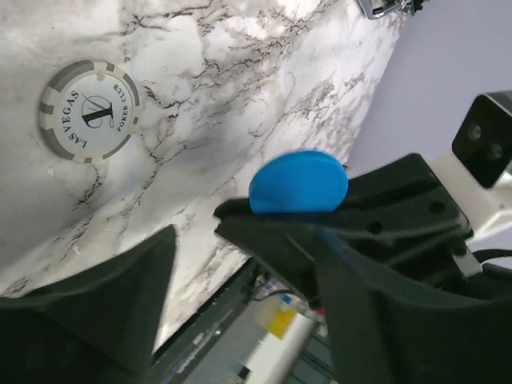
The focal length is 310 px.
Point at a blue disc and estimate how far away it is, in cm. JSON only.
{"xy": [299, 182], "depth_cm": 15.2}
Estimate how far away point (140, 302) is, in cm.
10.1
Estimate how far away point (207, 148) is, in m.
0.202
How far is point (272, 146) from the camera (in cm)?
29.6
